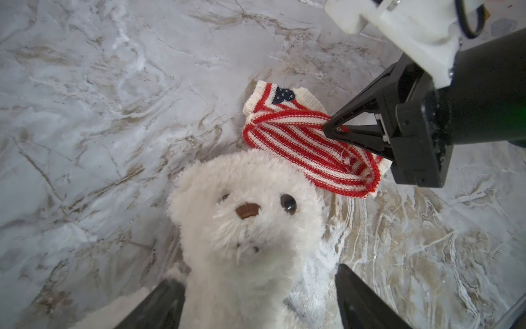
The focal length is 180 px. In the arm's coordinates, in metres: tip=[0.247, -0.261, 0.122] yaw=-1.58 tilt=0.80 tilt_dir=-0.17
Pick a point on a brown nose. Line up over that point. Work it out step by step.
Brown nose: at (247, 210)
Going straight down, the gripper lands at: (241, 258)
Offset right in the picture ≈ -0.002 m
Offset up in the picture ≈ 0.037 m
Picture right, in the arm's axes = (cos(yaw), sin(yaw)) = (cos(-1.58), sin(-1.58)) = (-0.009, -1.000)
Picture up, in the arm's axes = (-sin(yaw), cos(yaw)) = (1.000, -0.009)
Move = offset right × picture right + offset up × picture up = -0.002 × (-0.009, -1.000) + 0.037 × (1.000, -0.009) = (0.037, 0.002) m
Target = tip + move = (0.247, -0.261) + (0.037, 0.002) = (0.284, -0.259) m
Length of the move = √(0.037² + 0.002²) = 0.037 m
Lined up before the move (within 0.02 m)? 0.037 ≥ 0.02, so no
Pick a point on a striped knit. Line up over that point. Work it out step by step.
Striped knit: at (287, 117)
Going straight down, the gripper lands at: (241, 258)
Offset right in the picture ≈ 0.047 m
Offset up in the picture ≈ 0.140 m
Picture right, in the arm's axes = (cos(yaw), sin(yaw)) = (cos(-1.58), sin(-1.58)) = (-0.009, -1.000)
Picture up, in the arm's axes = (-sin(yaw), cos(yaw)) = (1.000, -0.009)
Move = offset right × picture right + offset up × picture up = 0.047 × (-0.009, -1.000) + 0.140 × (1.000, -0.009) = (0.140, -0.048) m
Target = tip + move = (0.247, -0.261) + (0.140, -0.048) = (0.387, -0.309) m
Length of the move = √(0.140² + (-0.048)²) = 0.148 m
Lined up before the move (within 0.02 m)? 0.148 ≥ 0.02, so no
